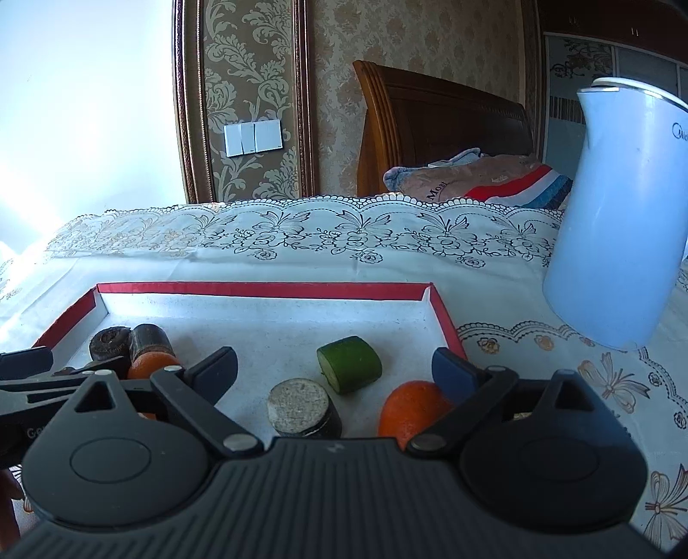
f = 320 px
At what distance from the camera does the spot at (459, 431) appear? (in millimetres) 59 mm or so.
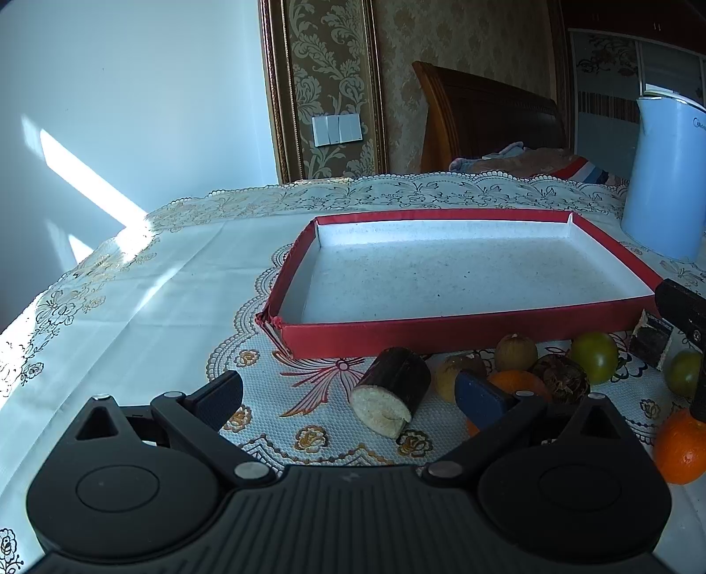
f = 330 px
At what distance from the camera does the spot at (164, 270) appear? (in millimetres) 358 mm or so.
